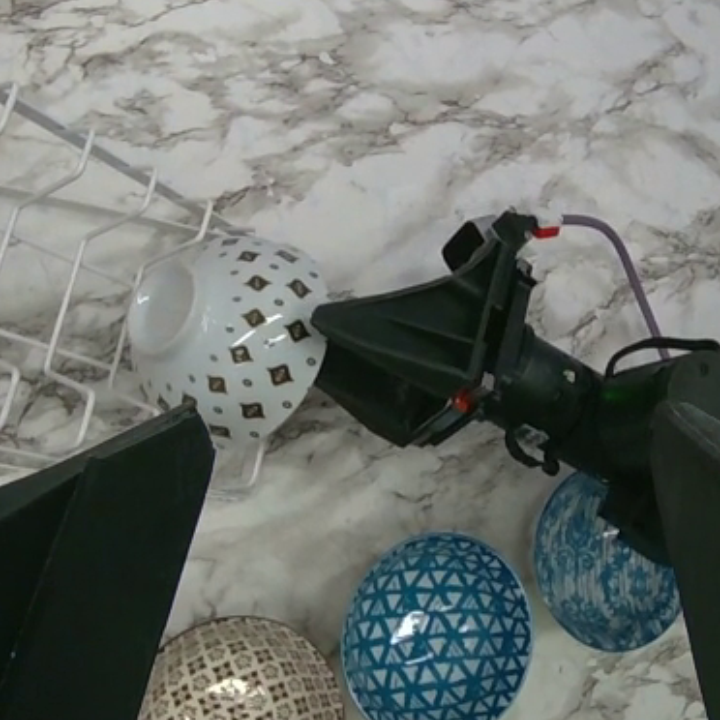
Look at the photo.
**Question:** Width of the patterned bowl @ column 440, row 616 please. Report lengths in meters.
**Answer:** roughly 0.113m

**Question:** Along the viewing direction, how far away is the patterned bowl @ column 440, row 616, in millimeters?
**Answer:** The depth is 419mm.

